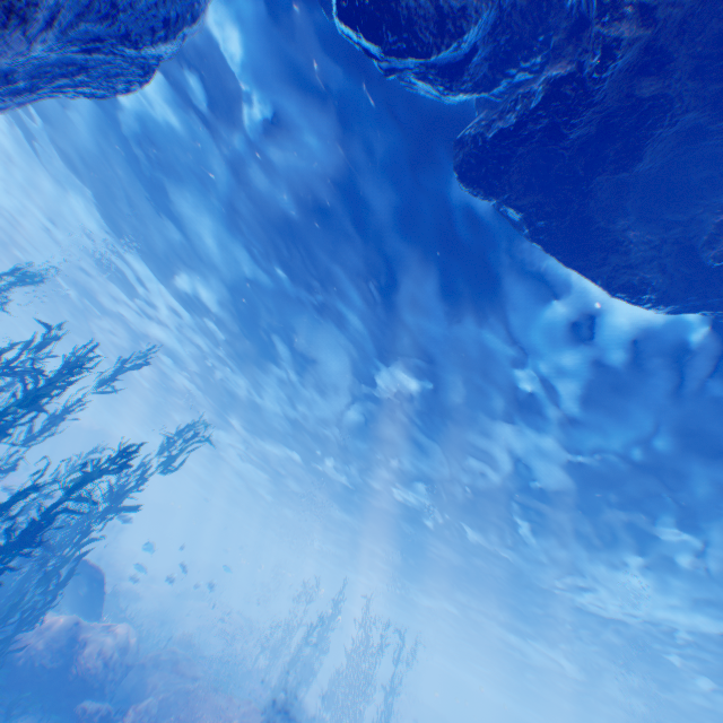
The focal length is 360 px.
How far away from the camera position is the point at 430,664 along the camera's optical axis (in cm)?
6731

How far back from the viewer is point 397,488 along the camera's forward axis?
20906 mm

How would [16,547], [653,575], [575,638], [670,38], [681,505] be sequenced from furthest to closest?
[575,638] > [653,575] > [681,505] > [16,547] > [670,38]

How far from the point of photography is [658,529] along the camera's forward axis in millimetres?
12688

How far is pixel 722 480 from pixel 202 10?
15586mm

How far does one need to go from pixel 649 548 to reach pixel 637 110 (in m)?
15.4

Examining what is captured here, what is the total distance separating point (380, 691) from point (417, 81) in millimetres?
59247

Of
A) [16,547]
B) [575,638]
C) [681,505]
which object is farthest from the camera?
[575,638]

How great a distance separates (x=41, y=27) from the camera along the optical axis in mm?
3186

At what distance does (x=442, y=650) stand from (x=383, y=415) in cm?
5226

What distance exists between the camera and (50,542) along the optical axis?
9.53 meters

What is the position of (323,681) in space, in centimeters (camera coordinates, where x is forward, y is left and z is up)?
(4522, 473, -4006)

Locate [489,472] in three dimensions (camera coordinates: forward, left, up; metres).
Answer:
(15.30, -5.43, -4.71)

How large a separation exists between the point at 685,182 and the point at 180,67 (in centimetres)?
1164

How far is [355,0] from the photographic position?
4.49 m

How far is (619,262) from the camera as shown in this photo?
253 inches

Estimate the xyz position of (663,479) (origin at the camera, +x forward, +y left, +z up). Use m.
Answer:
(11.05, -9.24, -3.61)

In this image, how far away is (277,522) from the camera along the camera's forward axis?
44938mm

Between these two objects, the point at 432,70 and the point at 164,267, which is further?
the point at 164,267

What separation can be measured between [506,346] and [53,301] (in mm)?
32988

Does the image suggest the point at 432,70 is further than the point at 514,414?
No

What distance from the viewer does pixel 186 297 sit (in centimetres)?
1750

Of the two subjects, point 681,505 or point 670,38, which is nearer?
point 670,38
